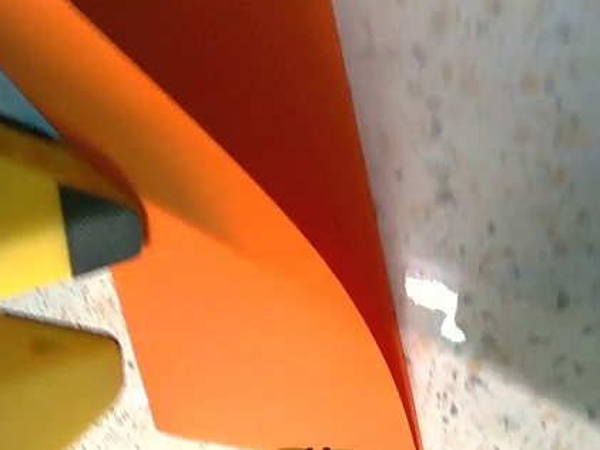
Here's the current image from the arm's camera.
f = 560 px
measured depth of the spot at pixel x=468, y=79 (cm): 9.1
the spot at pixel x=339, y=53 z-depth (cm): 10.3
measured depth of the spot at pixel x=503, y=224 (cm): 9.4
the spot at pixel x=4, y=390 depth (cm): 8.5
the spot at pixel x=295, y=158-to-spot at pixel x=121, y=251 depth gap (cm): 4.2
